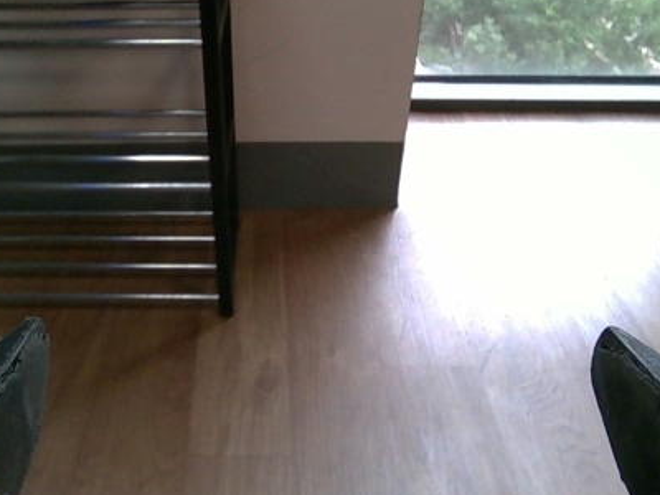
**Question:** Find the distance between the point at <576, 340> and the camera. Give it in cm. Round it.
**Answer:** About 85 centimeters.

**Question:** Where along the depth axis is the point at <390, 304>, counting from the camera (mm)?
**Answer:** I'd say 883 millimeters.

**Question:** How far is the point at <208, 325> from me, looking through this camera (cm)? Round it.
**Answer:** I'd estimate 83 centimeters.

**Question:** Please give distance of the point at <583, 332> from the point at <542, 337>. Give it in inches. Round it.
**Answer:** The distance is about 2 inches.

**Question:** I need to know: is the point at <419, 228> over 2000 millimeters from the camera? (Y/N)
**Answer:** N

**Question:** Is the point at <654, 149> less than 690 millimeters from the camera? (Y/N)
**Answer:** N

